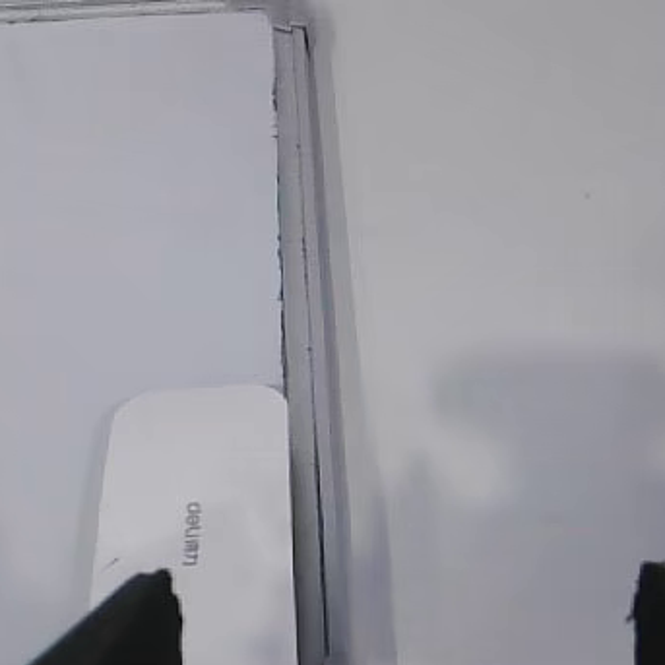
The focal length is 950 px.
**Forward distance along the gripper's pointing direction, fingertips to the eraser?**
14.4 cm.

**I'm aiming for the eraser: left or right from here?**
I'd say left.

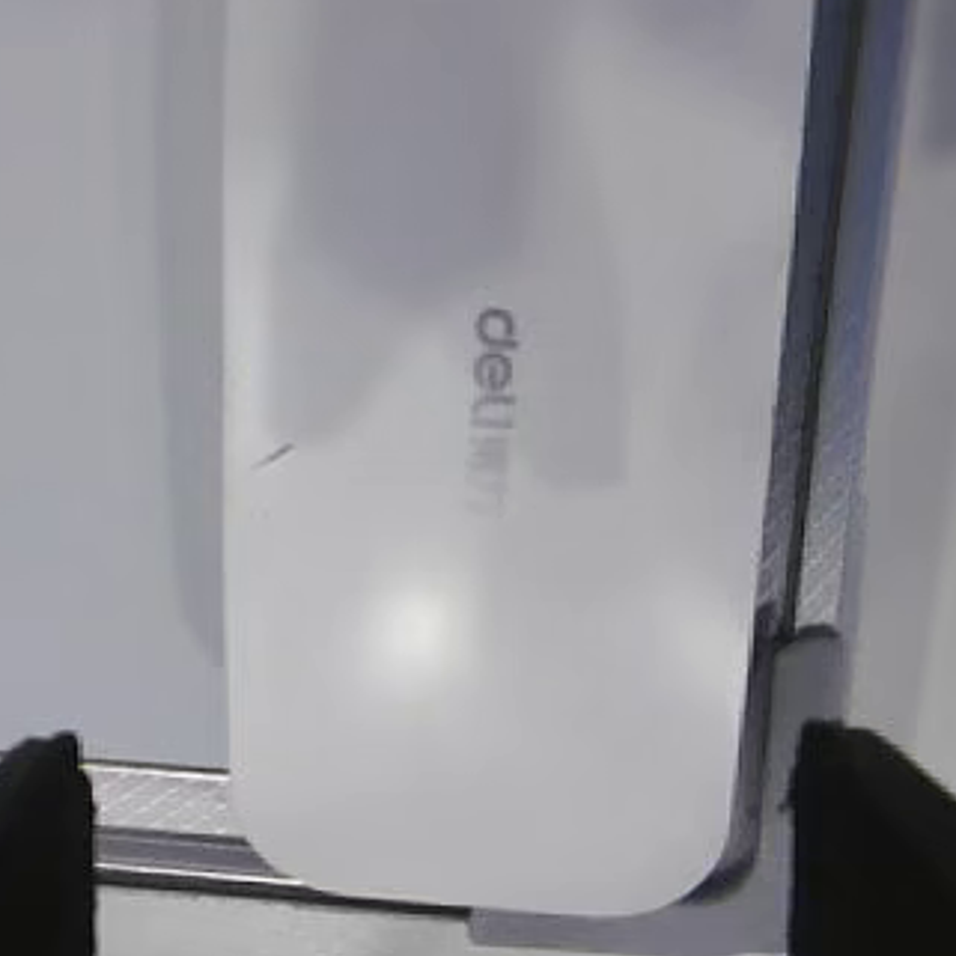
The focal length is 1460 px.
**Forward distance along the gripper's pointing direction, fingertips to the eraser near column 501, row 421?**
5.0 cm.

